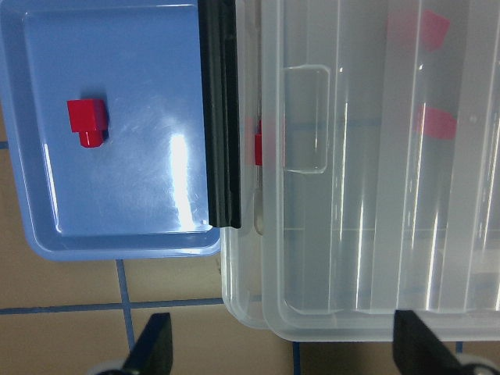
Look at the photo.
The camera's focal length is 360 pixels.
Robot, how far forward along the approach axis is the red block at column 87, row 112 from your fingertips, in cm?
28.3
L/R offset to the red block at column 87, row 112 from the tips, in cm? Use signs: + is right.
-20.8
